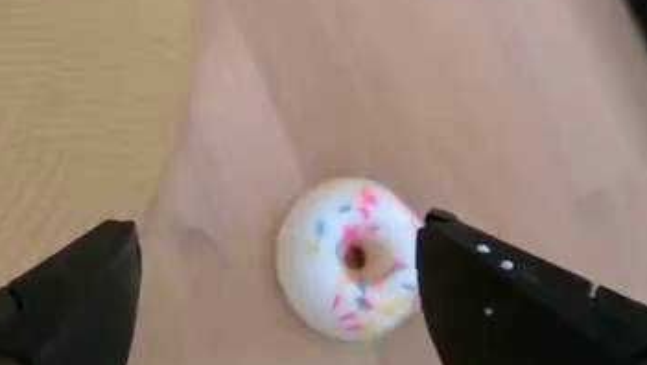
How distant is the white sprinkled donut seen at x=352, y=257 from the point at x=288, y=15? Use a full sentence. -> The real-world distance between the point at x=288, y=15 and the white sprinkled donut seen at x=352, y=257 is approximately 8.4 cm.
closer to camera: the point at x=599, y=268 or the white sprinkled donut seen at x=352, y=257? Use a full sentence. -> Of the two, the point at x=599, y=268 and the white sprinkled donut seen at x=352, y=257, the one nearest the camera is the white sprinkled donut seen at x=352, y=257.
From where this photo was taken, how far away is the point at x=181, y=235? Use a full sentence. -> From where the picture was taken, the point at x=181, y=235 is about 18.3 cm away.
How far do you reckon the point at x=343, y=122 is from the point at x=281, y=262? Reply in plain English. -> Straight-line distance, the point at x=343, y=122 to the point at x=281, y=262: 5.3 cm.
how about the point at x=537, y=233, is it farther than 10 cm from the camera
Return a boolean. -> true
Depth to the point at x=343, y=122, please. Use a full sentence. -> The point at x=343, y=122 has a depth from the camera of 20.7 cm.
